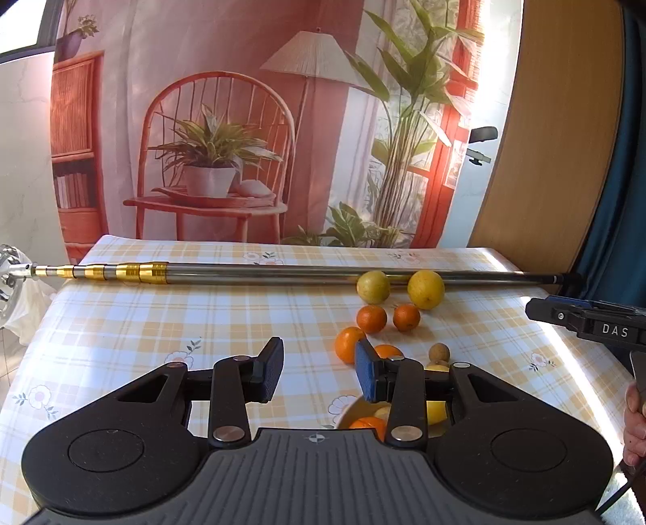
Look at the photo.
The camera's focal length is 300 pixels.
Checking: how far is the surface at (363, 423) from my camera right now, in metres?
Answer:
around 0.217 metres
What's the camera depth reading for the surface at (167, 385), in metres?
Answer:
around 0.077 metres
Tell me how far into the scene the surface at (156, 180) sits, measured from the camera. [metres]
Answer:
around 0.761 metres
